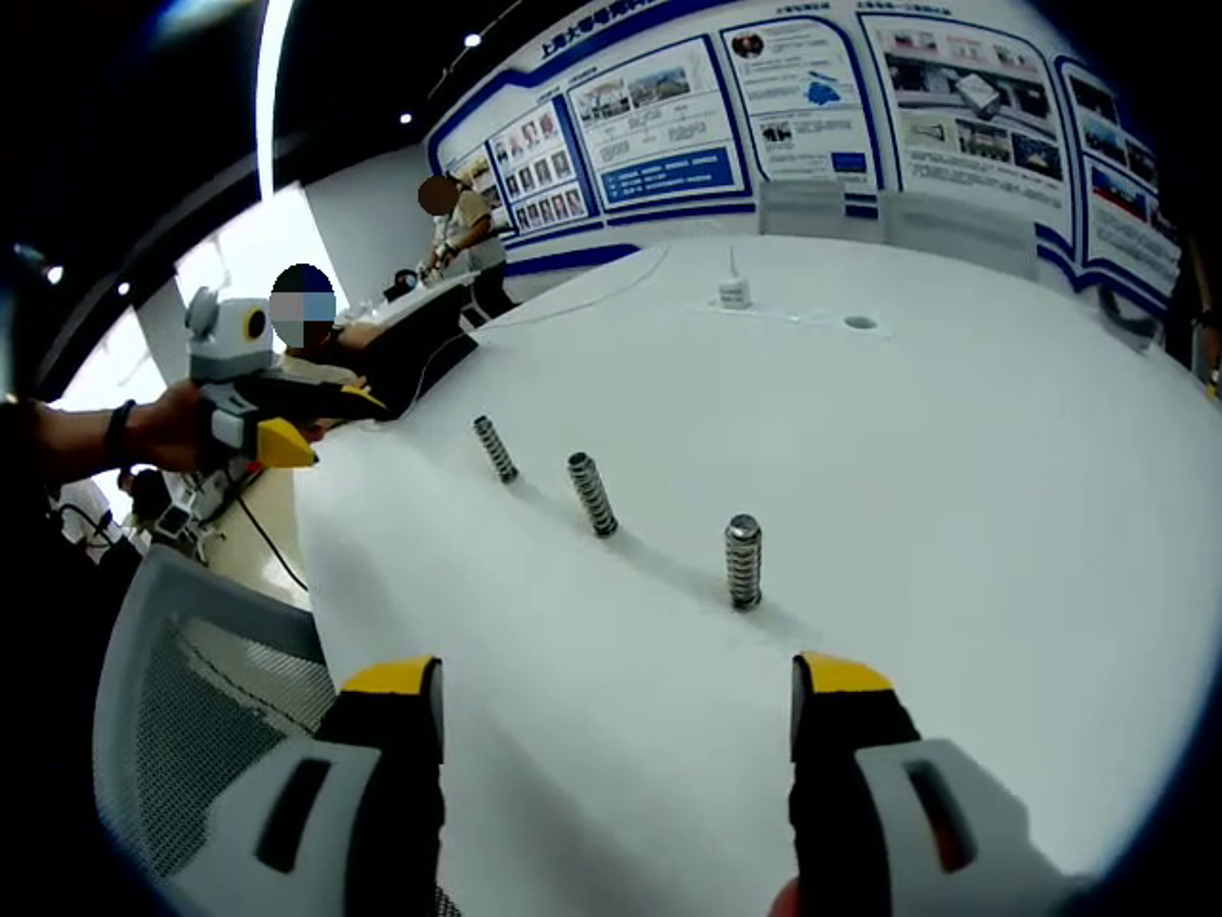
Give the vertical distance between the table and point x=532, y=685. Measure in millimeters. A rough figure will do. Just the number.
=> 0
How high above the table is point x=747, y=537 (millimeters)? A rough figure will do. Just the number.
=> 56
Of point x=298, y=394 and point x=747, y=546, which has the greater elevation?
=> point x=298, y=394
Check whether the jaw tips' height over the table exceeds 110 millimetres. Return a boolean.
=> False.
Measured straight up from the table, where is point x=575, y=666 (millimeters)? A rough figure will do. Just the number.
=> 0
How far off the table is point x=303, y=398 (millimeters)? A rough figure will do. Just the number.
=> 134
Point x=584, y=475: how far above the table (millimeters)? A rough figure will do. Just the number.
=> 50
